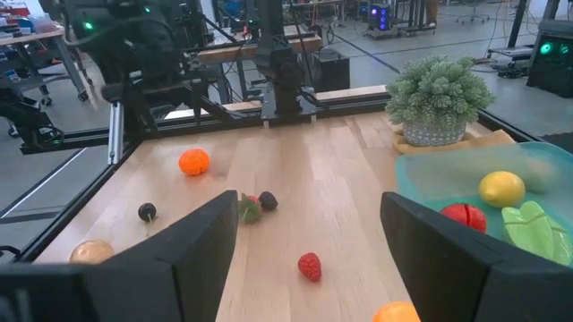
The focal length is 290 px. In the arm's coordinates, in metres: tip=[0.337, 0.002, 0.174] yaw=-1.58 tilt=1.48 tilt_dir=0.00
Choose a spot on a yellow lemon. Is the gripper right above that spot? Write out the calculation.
Yellow lemon: at (502, 187)
Going straight down, the gripper lands: below the image
Error right in the image: about 0.225 m
Error up in the image: about 0.194 m
Image right, in the arm's axes = (cos(yaw), sin(yaw)) = (cos(-1.58), sin(-1.58)) = (-0.009, -1.000)
Image up, in the arm's axes = (-sin(yaw), cos(yaw)) = (1.000, -0.009)
Move = error right * image right + error up * image up = 0.225 * (-0.009, -1.000) + 0.194 * (1.000, -0.009) = (0.192, -0.227) m
Goal = tip + move = (0.337, 0.002) + (0.192, -0.227) = (0.529, -0.225) m
Length of the move = sqrt(0.192^2 + (-0.227)^2) = 0.297 m
Lined up (within 0.02 m)? 0.297 >= 0.02, so no
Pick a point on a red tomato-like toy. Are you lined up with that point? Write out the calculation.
Red tomato-like toy: at (466, 214)
Going straight down, the gripper lands: below the image
Error right in the image: about 0.160 m
Error up in the image: about 0.150 m
Image right, in the arm's axes = (cos(yaw), sin(yaw)) = (cos(-1.58), sin(-1.58)) = (-0.009, -1.000)
Image up, in the arm's axes = (-sin(yaw), cos(yaw)) = (1.000, -0.009)
Move = error right * image right + error up * image up = 0.160 * (-0.009, -1.000) + 0.150 * (1.000, -0.009) = (0.149, -0.161) m
Goal = tip + move = (0.337, 0.002) + (0.149, -0.161) = (0.486, -0.159) m
Length of the move = sqrt(0.149^2 + (-0.161)^2) = 0.219 m
Lined up (within 0.02 m)? 0.219 >= 0.02, so no
